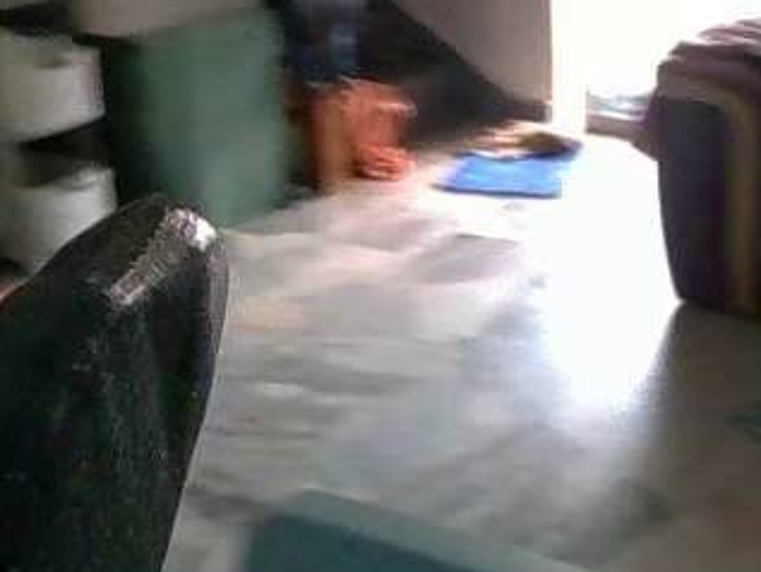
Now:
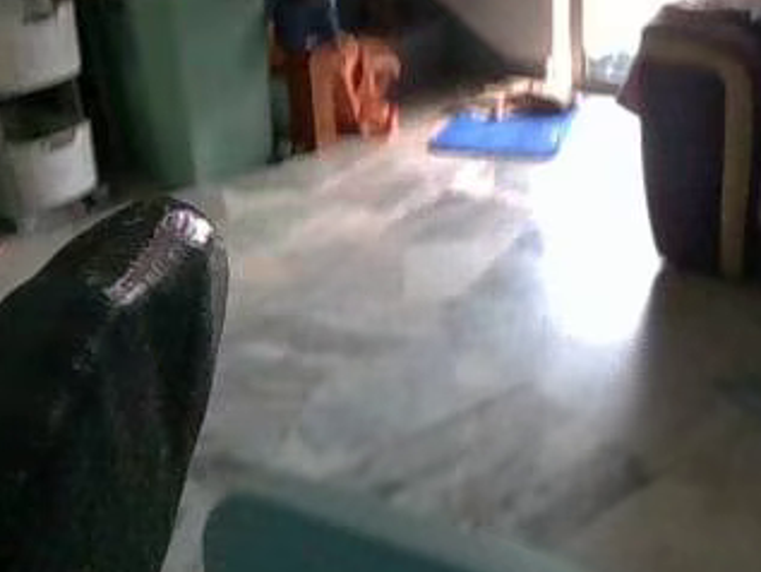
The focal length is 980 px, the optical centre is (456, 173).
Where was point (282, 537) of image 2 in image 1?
[318, 549]
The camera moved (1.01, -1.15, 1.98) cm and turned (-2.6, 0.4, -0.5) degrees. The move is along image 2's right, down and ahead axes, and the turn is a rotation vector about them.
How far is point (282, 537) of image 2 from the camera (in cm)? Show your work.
In image 1: (318, 549)
Lens distortion: small
Without the rotation = (318, 549) rotated by (2.6, -0.4, 0.5) degrees = (310, 498)
Shift in y = 498 - 537 = -39 px
Pixels from centre = 498 - 173 = 325 px
Depth = (focal length * move down - pixels from centre * move ahead) / shift = (980 * (-1.15) - 325 * 1.98) / (-39) = (-1127 - 643.5) / (-39) = -1770.5 / (-39) = 45.4 cm
